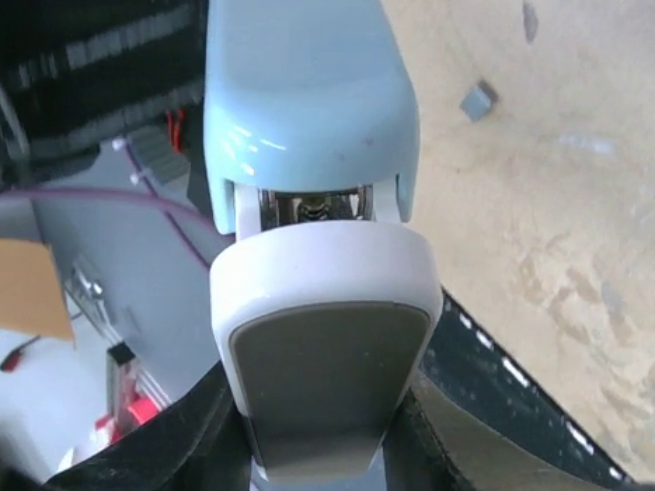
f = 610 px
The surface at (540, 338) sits 30 cm from the camera.
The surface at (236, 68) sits 8 cm from the camera.
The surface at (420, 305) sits 8 cm from the camera.
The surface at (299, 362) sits 8 cm from the camera.
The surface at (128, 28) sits 14 cm from the camera.
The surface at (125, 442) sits 9 cm from the camera.
